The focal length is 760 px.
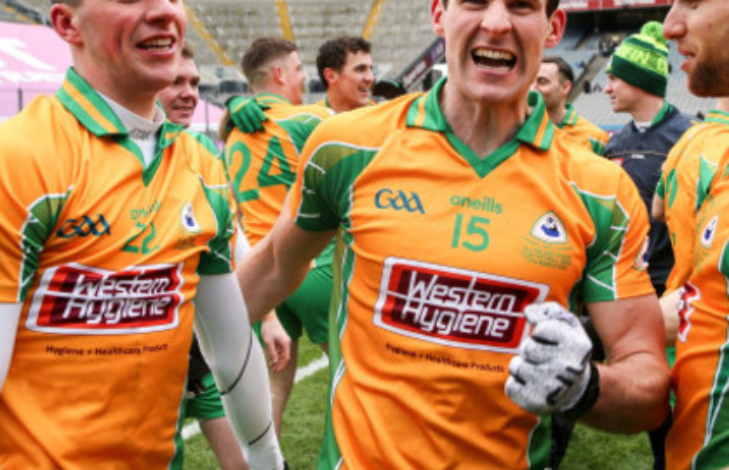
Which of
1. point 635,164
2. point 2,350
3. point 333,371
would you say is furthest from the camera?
point 635,164

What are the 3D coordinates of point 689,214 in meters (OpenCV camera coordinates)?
(1.08, -0.06, 2.42)

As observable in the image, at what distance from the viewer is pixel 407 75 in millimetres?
27397

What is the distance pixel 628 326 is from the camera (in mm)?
1920

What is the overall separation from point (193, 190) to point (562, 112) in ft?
14.5

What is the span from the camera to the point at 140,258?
2.00 m

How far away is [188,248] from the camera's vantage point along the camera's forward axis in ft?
7.03

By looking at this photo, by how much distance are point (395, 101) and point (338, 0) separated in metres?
43.4

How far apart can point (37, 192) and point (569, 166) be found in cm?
131

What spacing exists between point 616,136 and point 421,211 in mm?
3400

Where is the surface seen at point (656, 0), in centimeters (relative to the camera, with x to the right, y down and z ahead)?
(1467, -1175, 3643)

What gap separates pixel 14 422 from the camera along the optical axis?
1913 millimetres

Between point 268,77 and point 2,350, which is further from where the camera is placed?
point 268,77

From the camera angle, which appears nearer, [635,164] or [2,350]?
[2,350]

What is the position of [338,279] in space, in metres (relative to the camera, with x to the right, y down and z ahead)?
(-0.07, 0.13, 2.20)

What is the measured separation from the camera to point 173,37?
7.04ft

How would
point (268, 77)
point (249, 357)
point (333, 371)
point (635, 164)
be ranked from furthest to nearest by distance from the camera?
1. point (268, 77)
2. point (635, 164)
3. point (249, 357)
4. point (333, 371)

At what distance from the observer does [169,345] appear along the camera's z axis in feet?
6.91

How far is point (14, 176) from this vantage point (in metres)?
1.78

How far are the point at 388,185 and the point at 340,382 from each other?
549 millimetres

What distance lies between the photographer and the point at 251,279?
259cm

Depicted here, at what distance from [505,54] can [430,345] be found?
2.56 ft
